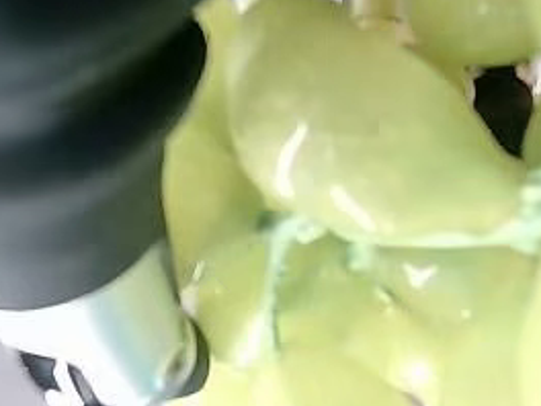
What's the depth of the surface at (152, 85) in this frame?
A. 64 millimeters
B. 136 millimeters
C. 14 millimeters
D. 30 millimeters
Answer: A
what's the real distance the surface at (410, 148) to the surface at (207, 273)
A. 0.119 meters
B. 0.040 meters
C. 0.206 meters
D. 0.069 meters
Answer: B
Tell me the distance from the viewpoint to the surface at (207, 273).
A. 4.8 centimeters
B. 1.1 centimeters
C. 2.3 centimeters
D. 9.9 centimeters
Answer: D
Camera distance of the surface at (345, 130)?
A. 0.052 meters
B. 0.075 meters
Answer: B
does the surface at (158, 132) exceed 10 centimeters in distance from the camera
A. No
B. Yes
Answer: A
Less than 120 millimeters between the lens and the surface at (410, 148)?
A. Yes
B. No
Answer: A
